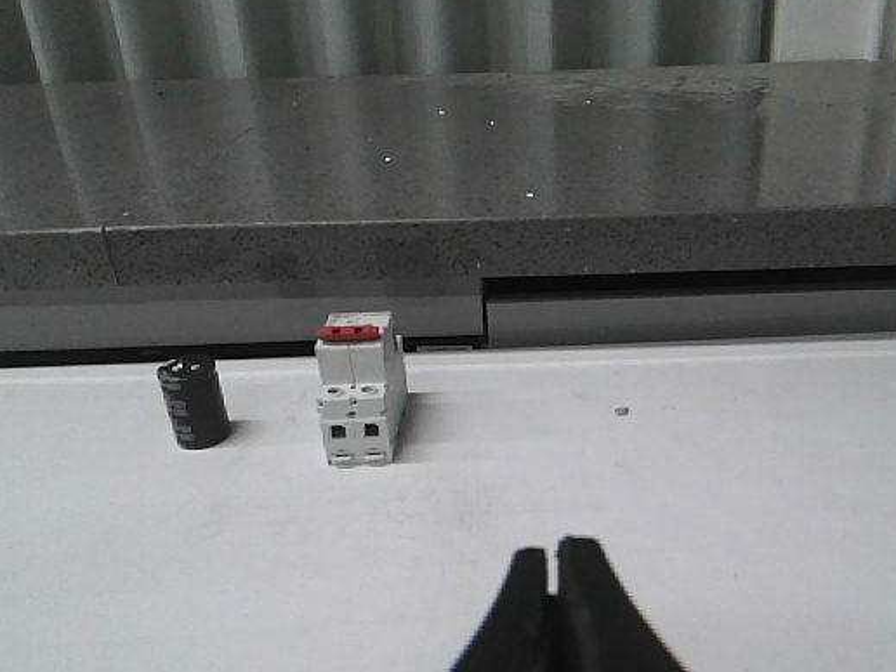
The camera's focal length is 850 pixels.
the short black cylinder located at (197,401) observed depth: 47 centimeters.
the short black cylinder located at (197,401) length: 5 centimeters.
